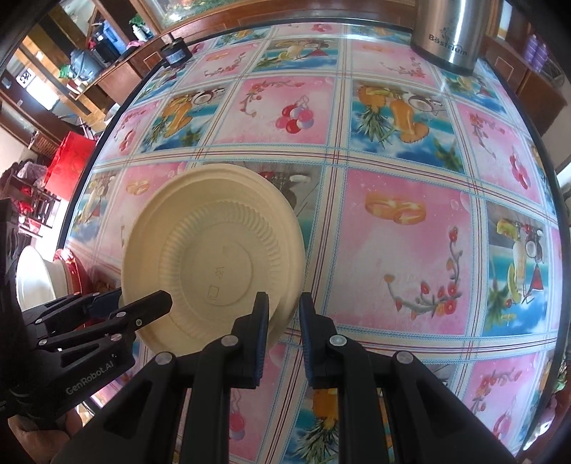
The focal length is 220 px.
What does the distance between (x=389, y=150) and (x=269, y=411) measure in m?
0.24

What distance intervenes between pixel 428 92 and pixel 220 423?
13.35 inches

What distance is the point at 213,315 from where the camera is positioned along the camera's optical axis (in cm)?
15.6

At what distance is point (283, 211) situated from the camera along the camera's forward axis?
12.5 cm

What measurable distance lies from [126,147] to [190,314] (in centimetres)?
29.7

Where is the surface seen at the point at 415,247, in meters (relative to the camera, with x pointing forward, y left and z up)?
(0.147, -0.101, -0.004)

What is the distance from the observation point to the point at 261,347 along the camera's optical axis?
3.05 inches

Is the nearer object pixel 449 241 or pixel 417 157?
pixel 449 241

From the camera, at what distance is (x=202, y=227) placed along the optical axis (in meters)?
0.17

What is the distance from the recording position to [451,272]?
0.14 m

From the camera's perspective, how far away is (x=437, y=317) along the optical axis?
129 millimetres

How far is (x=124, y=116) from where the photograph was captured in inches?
12.12

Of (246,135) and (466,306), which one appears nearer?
(466,306)

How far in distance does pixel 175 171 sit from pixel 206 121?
7.6 cm

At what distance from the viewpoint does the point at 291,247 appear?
0.387 ft

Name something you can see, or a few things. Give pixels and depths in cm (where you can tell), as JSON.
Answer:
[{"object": "steel pot", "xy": [449, 32]}, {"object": "red plate", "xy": [70, 266]}, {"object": "table", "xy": [392, 250], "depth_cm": 15.0}, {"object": "white plate", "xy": [32, 278]}]

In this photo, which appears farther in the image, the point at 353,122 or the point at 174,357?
the point at 353,122

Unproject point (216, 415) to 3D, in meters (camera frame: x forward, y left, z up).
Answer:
(0.042, 0.017, -0.045)
